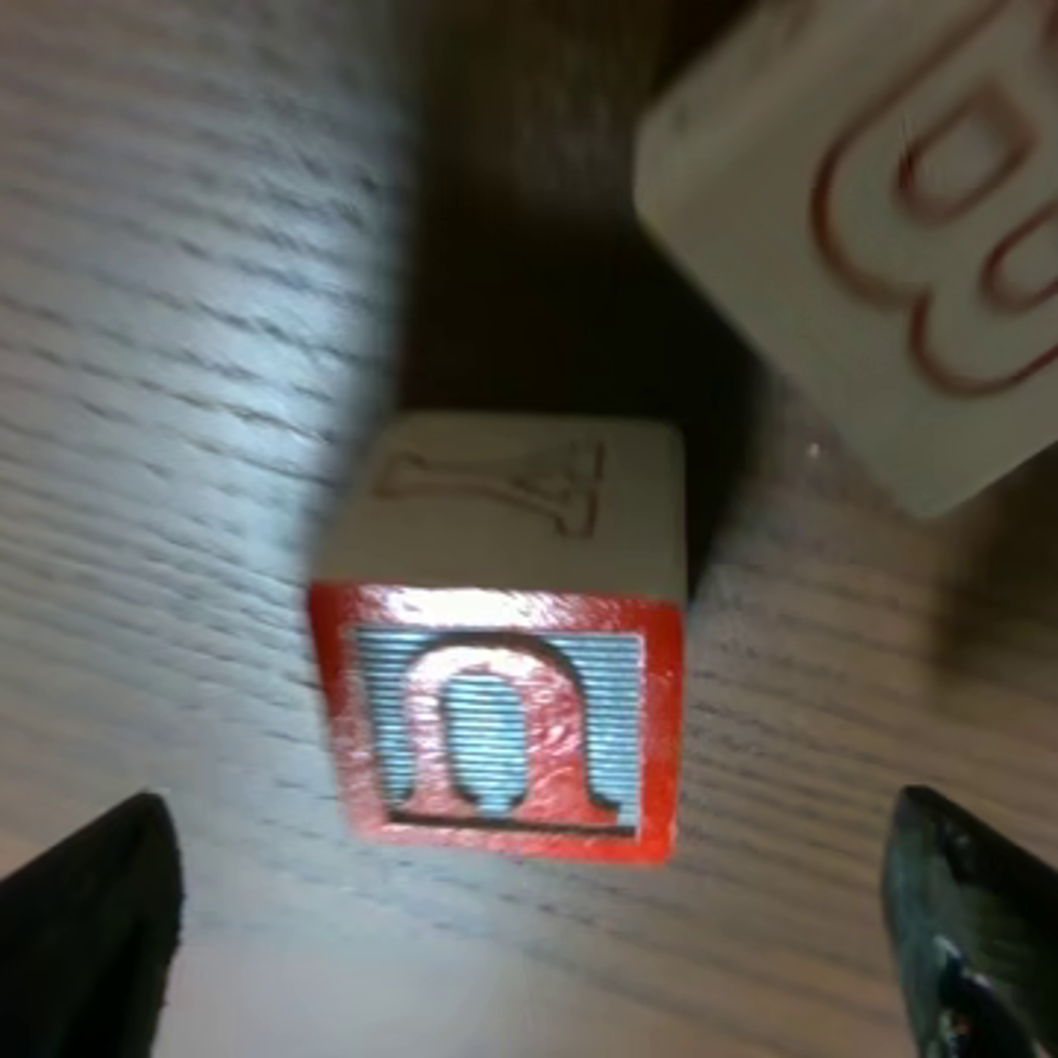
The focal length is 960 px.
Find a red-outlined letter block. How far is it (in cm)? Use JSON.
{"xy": [501, 574], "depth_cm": 7.3}
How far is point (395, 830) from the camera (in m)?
0.087
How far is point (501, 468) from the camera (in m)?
0.086
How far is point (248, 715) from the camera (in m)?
0.123
